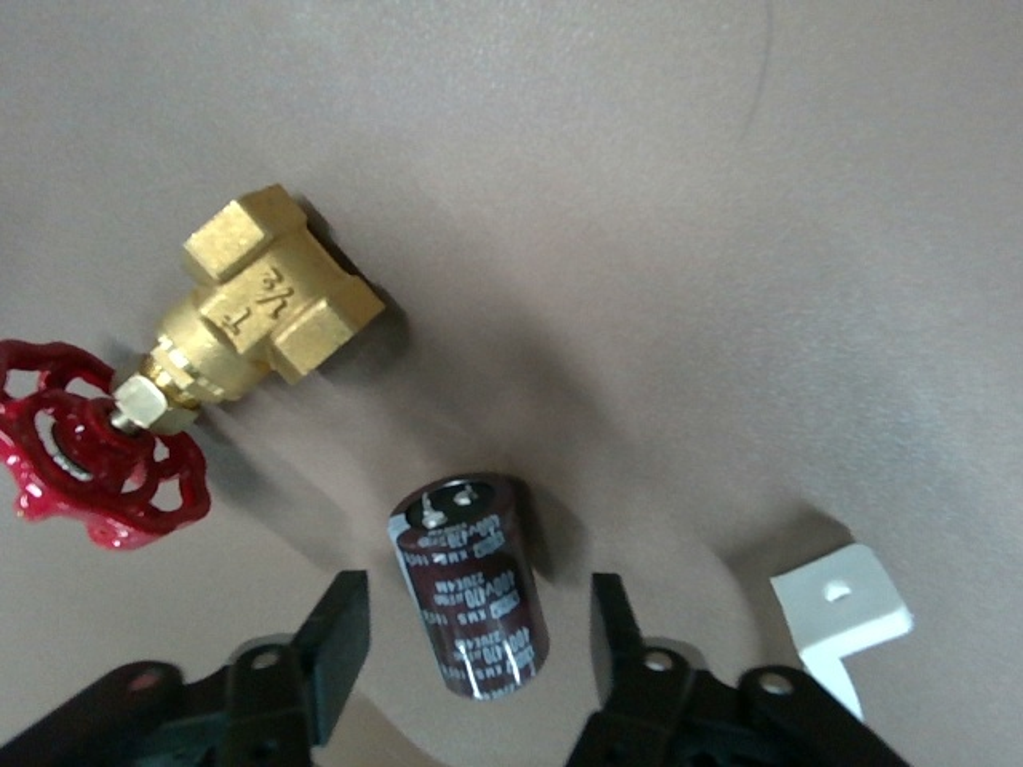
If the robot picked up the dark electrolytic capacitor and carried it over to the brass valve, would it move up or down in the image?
Up
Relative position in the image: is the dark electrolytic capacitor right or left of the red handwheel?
Right
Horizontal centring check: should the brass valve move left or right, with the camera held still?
Right
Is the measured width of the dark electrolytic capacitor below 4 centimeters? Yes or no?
Yes
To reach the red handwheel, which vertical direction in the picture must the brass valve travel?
Down
